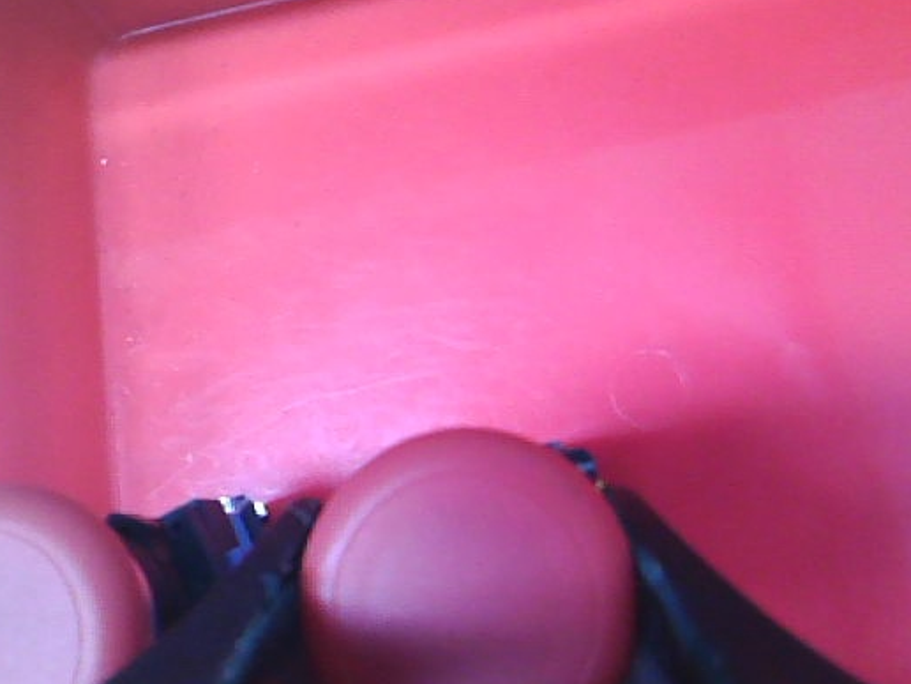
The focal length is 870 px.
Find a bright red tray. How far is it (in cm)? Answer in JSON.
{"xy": [602, 186], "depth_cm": 18.7}
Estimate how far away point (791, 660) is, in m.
0.07
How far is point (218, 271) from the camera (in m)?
0.19
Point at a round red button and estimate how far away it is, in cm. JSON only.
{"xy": [470, 600], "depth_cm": 8.4}
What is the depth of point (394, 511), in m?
0.09
